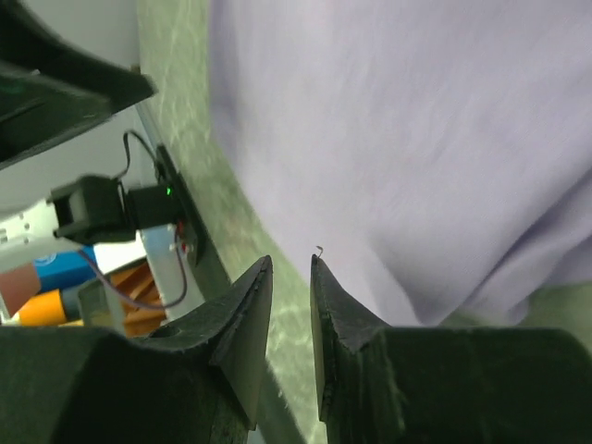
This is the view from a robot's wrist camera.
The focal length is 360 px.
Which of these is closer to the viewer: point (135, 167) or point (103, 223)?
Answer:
point (103, 223)
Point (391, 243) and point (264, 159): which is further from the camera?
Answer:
point (264, 159)
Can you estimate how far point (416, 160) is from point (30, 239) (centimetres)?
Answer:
47.0
